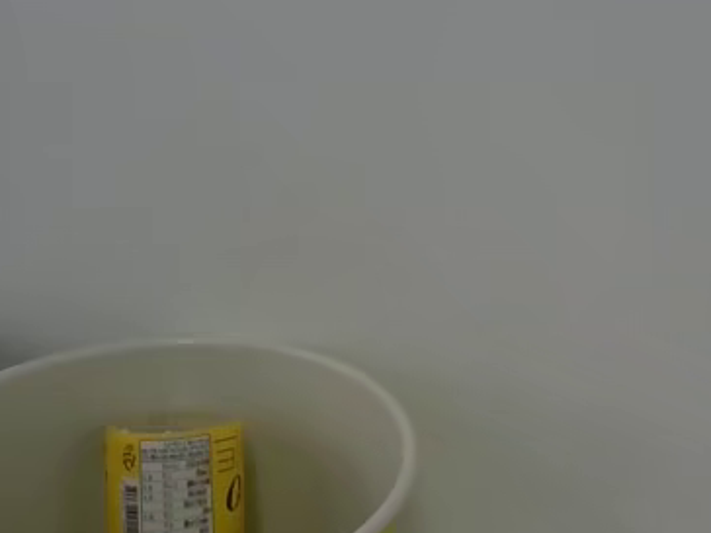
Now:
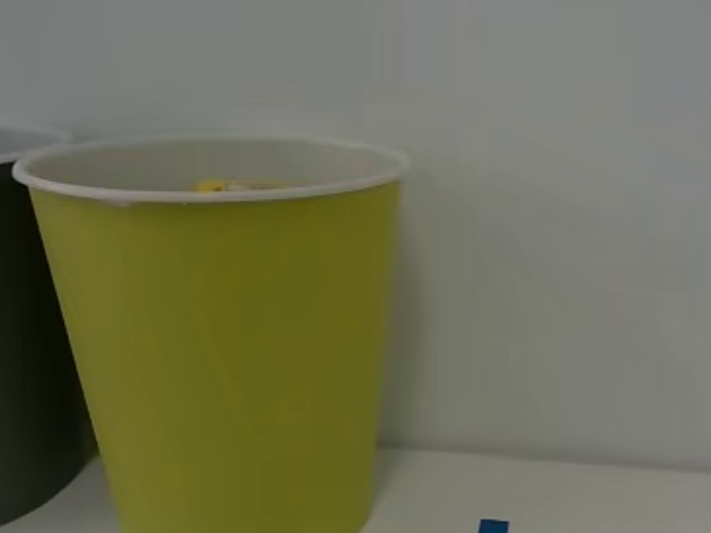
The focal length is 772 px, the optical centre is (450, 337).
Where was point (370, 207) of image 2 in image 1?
out of view
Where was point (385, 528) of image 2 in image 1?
out of view
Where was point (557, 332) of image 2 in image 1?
out of view
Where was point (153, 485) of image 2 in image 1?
out of view
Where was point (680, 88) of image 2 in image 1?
out of view
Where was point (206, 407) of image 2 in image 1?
out of view
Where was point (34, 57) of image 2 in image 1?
out of view
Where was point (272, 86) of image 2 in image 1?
[231, 282]
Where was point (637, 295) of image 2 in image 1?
out of view
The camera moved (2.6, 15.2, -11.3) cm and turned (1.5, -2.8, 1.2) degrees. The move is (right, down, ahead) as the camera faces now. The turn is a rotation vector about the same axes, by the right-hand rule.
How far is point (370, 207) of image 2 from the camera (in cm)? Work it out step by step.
In image 1: out of view, so can't triangulate
Depth ~ 38.7 cm
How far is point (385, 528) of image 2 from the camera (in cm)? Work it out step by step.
In image 1: out of view, so can't triangulate
Depth ~ 49.5 cm
